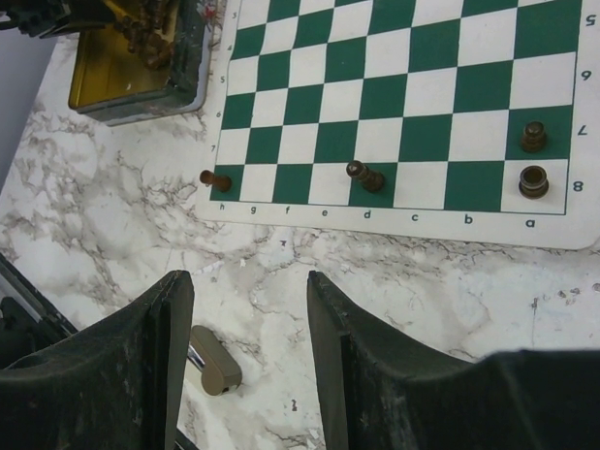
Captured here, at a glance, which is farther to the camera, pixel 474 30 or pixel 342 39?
pixel 342 39

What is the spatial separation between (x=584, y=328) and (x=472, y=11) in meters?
0.237

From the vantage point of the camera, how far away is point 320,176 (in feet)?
1.210

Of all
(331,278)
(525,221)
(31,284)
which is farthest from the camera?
(31,284)

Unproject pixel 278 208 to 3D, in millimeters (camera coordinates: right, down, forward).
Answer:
(-20, -15, 384)

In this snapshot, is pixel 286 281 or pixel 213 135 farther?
pixel 213 135

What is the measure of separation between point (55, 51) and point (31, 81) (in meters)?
0.089

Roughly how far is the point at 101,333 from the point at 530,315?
27.8 cm

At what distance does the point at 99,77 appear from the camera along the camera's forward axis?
0.514 m

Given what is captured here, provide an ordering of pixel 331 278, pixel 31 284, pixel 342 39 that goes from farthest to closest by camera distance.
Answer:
pixel 31 284 > pixel 342 39 > pixel 331 278

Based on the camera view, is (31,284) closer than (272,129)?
No

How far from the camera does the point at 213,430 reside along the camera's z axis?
38.1 centimetres

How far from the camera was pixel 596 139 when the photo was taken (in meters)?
0.283

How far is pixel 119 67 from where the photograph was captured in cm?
52.4

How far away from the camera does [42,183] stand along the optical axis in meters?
0.577

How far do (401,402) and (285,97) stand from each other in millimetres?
378

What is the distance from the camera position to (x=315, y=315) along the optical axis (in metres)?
0.121

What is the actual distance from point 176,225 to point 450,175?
0.894 feet

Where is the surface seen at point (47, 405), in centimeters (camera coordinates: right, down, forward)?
(-3.1, 2.2, 4.8)

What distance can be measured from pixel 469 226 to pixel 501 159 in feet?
0.168

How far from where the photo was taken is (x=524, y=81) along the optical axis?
30.7 cm

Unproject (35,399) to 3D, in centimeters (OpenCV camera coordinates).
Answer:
(-3.1, 2.0, 4.6)

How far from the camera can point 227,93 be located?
43.3cm
